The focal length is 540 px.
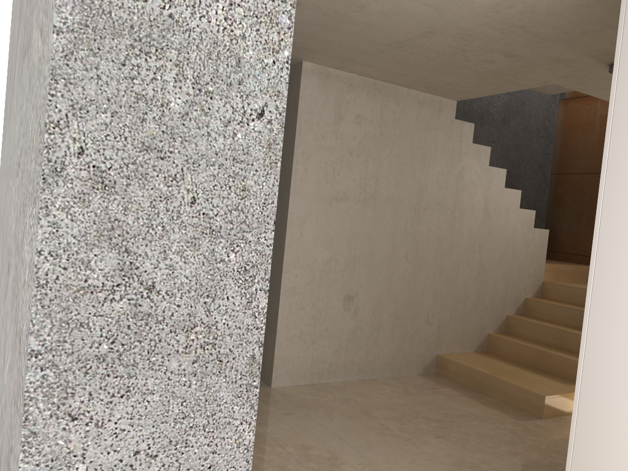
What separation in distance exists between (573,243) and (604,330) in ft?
16.1

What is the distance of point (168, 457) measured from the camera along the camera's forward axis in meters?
0.48

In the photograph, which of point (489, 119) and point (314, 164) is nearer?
point (314, 164)

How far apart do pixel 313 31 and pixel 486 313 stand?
10.8ft

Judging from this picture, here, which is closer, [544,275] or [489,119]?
[544,275]

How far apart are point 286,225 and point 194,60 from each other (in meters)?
3.68

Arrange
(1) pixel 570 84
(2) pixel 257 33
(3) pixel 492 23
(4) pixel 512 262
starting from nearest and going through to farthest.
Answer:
(2) pixel 257 33 → (3) pixel 492 23 → (1) pixel 570 84 → (4) pixel 512 262

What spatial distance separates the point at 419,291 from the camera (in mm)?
4865

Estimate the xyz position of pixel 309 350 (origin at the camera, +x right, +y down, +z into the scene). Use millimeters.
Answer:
(-37, 916, 4330)

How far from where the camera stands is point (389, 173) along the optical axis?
4583 mm

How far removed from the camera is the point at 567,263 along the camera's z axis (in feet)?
20.7

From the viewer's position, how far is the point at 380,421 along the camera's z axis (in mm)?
3702

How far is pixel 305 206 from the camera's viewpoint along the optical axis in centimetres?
420

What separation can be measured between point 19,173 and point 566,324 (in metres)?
5.34

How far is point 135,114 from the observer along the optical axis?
1.45ft

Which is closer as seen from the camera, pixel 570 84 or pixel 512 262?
pixel 570 84

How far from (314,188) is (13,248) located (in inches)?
137

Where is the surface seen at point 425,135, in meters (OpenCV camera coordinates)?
(0.97, -0.87, 4.75)

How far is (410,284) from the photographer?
481 centimetres

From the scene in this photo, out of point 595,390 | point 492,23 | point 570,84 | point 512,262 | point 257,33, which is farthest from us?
point 512,262

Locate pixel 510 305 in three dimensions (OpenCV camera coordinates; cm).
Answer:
(199, 70, 550)

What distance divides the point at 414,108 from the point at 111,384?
14.8 ft

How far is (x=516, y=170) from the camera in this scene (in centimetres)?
656
